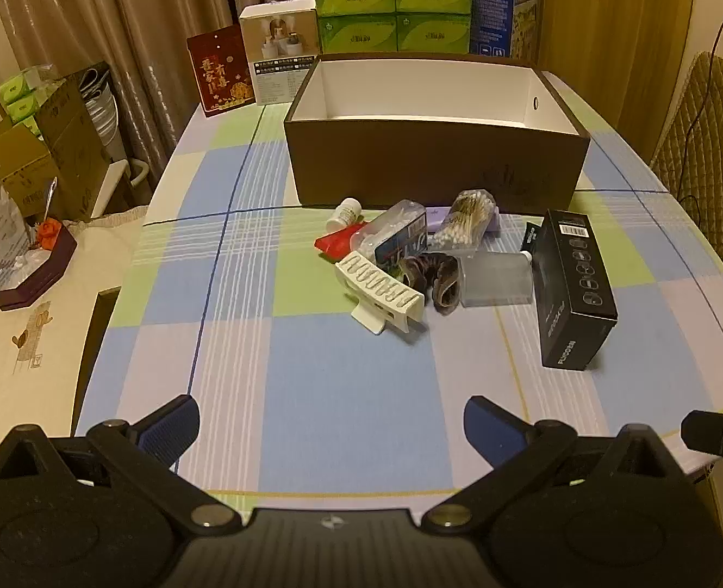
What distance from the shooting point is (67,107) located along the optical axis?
3.122ft

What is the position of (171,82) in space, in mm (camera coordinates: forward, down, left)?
(1424, -912, 794)

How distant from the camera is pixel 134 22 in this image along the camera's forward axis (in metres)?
1.15

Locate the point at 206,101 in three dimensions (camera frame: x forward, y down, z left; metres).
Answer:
(0.652, -0.360, 0.282)

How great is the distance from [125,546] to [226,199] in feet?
1.70

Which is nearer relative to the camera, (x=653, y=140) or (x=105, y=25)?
(x=653, y=140)

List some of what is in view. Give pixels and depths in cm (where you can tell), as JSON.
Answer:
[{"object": "dark tray", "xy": [35, 280], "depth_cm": 77.6}, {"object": "clear container", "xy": [497, 278]}, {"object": "dark scrunchie", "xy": [435, 278], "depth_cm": 37.4}, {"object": "black carton", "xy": [576, 286], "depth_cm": 29.1}, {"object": "open brown box", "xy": [438, 167], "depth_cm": 43.1}, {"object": "white pill bottle", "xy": [344, 213], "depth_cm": 44.6}]

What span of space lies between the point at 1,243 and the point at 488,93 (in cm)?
122.2

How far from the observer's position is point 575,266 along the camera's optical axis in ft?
1.00

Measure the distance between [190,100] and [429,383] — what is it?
5.593ft

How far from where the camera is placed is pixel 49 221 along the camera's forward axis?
0.87 metres

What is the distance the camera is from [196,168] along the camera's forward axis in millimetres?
569

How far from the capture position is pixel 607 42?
715mm

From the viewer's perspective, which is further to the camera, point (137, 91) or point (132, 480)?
point (137, 91)

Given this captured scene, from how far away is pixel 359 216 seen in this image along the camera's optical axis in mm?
483

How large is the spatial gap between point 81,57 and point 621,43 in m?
1.99

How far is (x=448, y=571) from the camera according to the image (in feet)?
0.15

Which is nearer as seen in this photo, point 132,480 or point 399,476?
point 132,480
